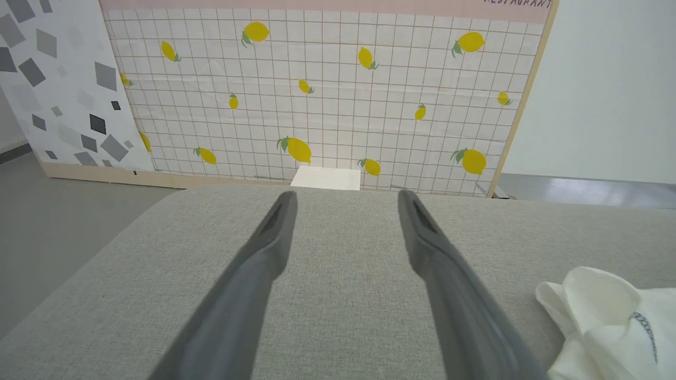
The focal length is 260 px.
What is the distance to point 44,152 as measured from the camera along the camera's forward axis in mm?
1016

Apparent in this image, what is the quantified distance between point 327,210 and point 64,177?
1.37 m

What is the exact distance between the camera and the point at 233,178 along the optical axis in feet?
3.28

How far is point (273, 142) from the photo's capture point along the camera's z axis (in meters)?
0.92

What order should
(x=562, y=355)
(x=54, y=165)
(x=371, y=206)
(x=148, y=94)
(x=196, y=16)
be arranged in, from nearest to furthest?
(x=562, y=355)
(x=371, y=206)
(x=196, y=16)
(x=148, y=94)
(x=54, y=165)

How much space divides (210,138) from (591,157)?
148.6 centimetres

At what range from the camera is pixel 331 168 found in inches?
37.18

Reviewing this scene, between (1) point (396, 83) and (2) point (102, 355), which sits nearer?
(2) point (102, 355)

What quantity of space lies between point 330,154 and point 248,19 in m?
0.47

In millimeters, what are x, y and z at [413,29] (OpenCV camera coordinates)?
(216, -414, 705)

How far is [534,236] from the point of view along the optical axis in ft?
1.01

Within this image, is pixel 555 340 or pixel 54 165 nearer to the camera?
pixel 555 340

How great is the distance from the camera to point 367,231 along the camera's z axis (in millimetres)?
313

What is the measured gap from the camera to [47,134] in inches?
38.12

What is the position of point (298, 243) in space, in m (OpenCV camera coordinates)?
(-0.041, 0.071, 0.293)

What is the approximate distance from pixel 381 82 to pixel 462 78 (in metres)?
0.23

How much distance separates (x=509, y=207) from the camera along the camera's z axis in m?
0.37

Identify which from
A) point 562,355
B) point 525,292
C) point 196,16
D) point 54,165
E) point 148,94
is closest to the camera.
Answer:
point 562,355

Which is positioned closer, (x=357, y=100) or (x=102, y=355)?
(x=102, y=355)

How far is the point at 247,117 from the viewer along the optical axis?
2.886 ft

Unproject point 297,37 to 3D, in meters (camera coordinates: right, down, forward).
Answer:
(-0.108, -0.412, 0.742)

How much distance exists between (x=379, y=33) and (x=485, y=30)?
283mm

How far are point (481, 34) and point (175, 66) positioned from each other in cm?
91.0
